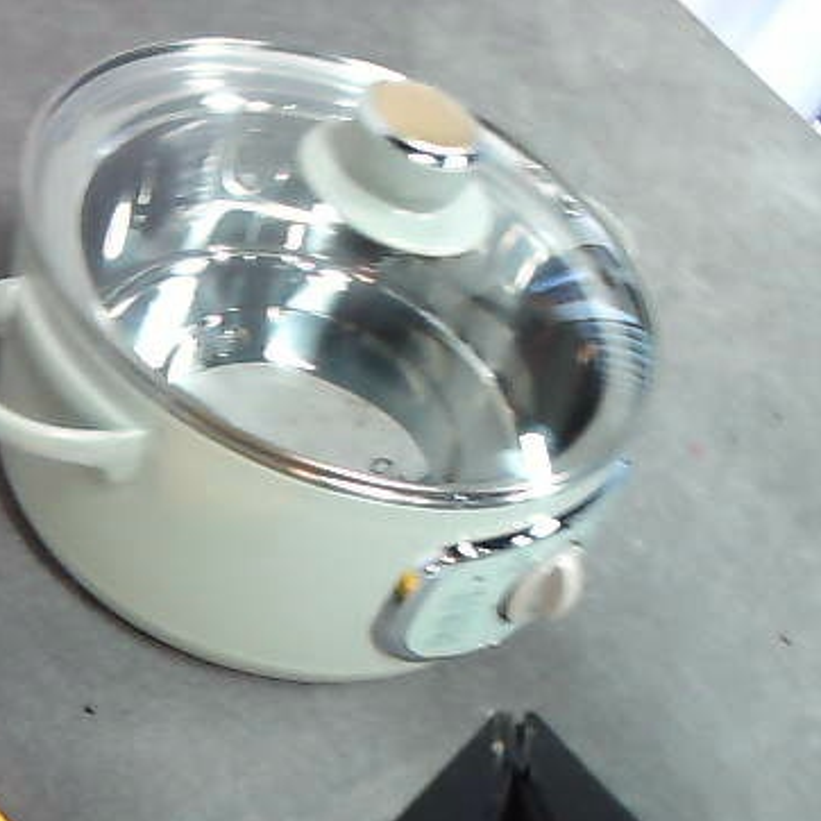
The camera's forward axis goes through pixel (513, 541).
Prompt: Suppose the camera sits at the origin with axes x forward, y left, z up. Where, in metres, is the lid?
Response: (0.466, 0.079, 0.121)

